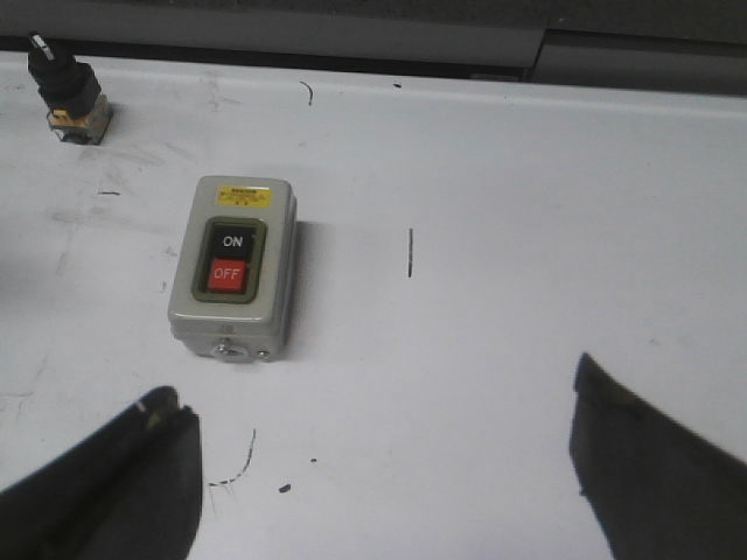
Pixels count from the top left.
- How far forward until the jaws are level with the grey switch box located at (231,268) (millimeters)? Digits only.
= 188
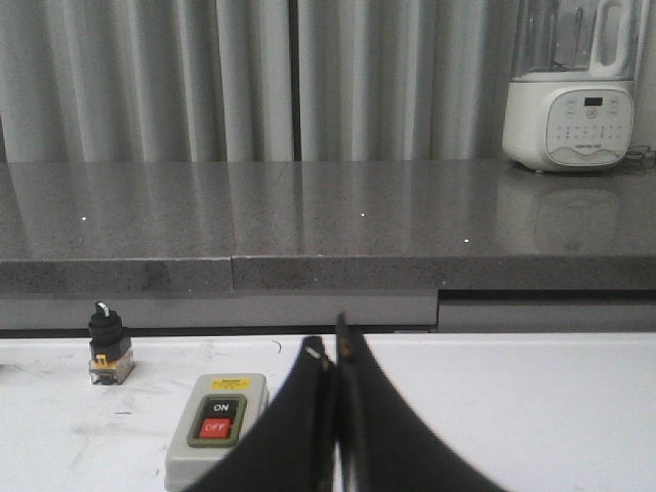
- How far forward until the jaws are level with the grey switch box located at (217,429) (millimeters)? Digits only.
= 175
